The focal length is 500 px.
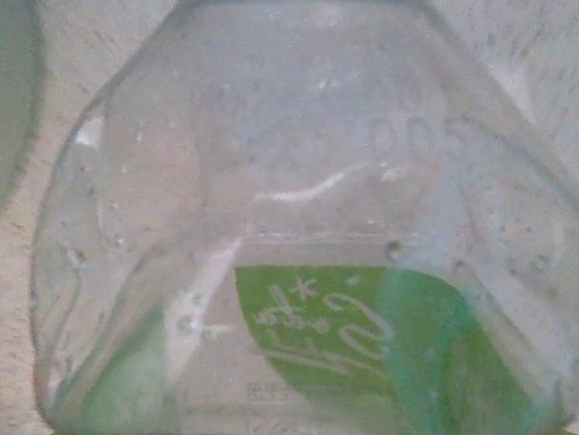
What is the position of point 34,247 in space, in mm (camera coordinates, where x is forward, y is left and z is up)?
(236, 121, -15)

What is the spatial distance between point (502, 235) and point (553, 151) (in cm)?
4.9

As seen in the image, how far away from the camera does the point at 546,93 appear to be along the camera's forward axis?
19.8 cm

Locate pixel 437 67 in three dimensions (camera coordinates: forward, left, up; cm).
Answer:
(19.7, -5.9, 5.9)

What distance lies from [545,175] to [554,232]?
24 millimetres

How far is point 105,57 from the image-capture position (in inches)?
9.16

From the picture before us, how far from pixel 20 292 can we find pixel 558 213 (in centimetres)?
23.8

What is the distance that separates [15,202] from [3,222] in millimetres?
12

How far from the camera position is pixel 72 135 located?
0.761ft

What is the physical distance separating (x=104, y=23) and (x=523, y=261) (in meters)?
0.208

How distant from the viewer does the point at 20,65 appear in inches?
8.94

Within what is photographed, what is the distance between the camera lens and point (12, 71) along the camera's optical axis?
223 mm

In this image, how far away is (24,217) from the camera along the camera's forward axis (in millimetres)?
238

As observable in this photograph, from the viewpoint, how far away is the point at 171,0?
0.748 feet

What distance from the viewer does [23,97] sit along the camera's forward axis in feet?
0.760

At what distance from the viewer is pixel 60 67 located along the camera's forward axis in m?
0.237

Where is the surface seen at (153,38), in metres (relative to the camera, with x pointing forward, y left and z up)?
(0.222, 0.059, 0.078)

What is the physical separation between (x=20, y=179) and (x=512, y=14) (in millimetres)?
231
